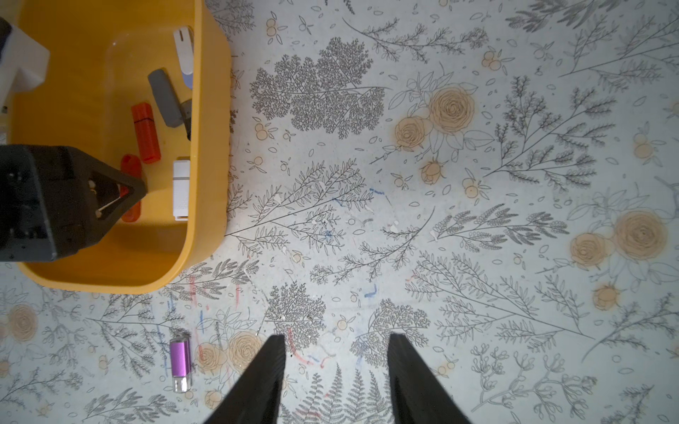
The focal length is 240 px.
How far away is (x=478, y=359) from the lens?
0.687ft

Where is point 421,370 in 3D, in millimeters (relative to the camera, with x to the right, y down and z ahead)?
(26, 46, 73)

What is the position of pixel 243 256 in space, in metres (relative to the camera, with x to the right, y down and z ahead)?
(-0.091, 0.041, 0.235)

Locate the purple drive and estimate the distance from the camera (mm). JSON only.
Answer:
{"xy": [180, 361], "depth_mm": 234}

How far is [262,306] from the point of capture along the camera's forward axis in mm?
232

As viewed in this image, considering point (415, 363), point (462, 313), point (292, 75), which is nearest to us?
point (415, 363)

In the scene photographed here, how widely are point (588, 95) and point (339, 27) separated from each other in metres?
0.225

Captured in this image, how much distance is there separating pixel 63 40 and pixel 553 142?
44.7 centimetres

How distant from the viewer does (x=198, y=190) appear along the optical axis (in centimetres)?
17.4

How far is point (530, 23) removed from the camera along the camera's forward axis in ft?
0.683

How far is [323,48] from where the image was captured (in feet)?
0.750

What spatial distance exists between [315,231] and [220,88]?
14.5 centimetres

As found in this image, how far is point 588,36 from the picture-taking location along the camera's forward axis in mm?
203

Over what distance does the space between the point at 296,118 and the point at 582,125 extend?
0.823 feet

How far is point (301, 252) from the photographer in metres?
0.229

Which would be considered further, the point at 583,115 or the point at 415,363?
the point at 583,115

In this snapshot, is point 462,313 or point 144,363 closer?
point 462,313

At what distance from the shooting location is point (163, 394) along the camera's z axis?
9.56 inches
